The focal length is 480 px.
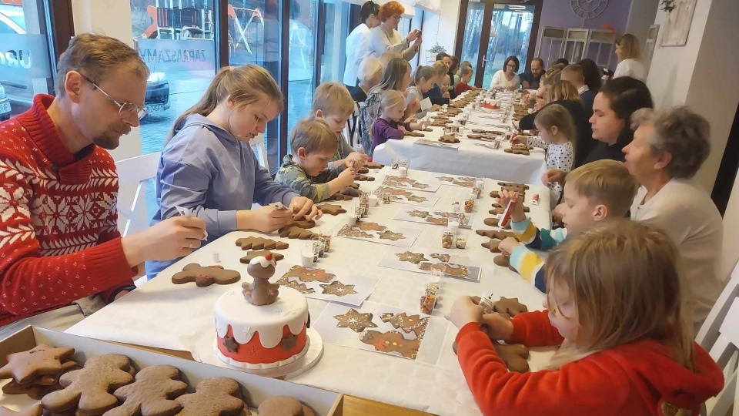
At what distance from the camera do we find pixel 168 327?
3.48 ft

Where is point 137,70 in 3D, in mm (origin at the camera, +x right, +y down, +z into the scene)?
(-665, -394, 1374)

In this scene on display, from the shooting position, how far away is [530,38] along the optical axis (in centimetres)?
1073

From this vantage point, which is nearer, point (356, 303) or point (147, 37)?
point (356, 303)

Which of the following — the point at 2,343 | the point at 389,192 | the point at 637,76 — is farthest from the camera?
the point at 637,76

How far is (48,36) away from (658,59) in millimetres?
6858

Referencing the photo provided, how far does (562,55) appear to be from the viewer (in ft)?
34.2

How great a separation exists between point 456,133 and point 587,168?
90.7 inches

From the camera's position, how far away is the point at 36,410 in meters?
0.73

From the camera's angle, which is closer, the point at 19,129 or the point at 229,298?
the point at 229,298

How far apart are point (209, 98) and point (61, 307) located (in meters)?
0.94

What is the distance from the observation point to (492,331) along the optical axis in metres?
1.07

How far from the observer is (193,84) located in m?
4.17

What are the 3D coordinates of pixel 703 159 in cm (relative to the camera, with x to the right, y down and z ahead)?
(117, -17, 168)

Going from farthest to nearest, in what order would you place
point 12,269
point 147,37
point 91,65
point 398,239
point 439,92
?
point 439,92, point 147,37, point 398,239, point 91,65, point 12,269

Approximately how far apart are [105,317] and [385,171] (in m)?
1.78

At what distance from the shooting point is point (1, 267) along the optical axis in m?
1.07

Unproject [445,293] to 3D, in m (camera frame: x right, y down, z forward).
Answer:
(0.21, 0.24, 1.31)

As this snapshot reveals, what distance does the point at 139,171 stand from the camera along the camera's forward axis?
2010 millimetres

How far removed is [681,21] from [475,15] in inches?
238

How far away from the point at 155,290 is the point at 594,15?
11699 millimetres

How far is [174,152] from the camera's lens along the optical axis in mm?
1664

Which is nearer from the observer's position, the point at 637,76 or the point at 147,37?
the point at 147,37
